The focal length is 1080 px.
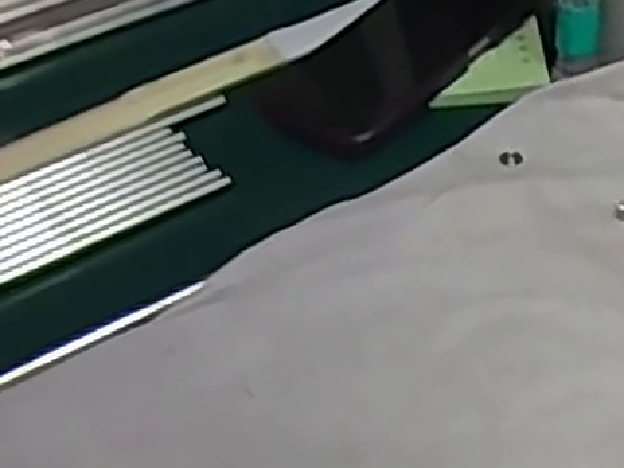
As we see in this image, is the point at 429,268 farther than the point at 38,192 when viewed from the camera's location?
No

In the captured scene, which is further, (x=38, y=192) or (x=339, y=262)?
(x=38, y=192)

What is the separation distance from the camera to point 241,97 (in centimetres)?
61.5

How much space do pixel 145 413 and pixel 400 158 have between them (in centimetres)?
18.6

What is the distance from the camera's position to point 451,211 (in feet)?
1.68

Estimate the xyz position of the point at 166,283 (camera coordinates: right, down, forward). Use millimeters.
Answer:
(-68, 23, 501)

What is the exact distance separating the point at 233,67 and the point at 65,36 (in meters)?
0.12

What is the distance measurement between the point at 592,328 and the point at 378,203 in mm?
118

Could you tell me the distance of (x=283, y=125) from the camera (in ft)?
1.89

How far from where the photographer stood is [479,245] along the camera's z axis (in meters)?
0.50

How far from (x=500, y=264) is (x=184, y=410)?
158 millimetres

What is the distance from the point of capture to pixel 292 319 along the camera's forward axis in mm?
482

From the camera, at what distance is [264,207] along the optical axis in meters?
0.53

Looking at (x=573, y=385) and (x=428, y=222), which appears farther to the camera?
(x=428, y=222)

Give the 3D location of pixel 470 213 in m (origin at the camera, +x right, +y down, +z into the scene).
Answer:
(0.075, -0.010, 0.513)

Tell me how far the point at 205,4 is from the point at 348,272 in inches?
10.72

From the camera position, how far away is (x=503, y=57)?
599 mm

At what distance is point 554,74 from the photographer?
0.57 meters

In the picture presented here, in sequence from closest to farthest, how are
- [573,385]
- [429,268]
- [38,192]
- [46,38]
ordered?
[573,385]
[429,268]
[38,192]
[46,38]

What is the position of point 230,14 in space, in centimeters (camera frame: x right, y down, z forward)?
(-5.3, -14.4, 70.5)

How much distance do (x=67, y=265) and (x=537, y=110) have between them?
25.1 centimetres

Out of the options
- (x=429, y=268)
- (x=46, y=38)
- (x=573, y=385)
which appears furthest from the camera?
(x=46, y=38)

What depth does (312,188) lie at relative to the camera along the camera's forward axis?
20.86 inches
